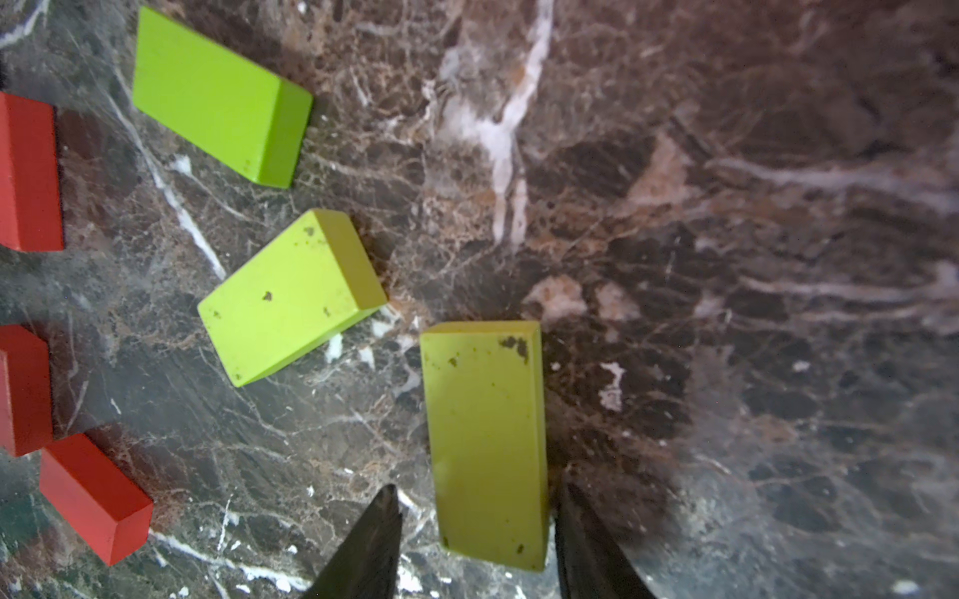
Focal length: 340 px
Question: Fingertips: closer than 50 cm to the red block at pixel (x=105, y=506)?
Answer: yep

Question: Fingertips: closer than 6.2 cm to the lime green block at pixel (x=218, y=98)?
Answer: nope

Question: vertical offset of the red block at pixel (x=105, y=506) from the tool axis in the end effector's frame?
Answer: down: 6.3 cm

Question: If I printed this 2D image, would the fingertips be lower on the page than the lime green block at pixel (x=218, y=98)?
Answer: yep

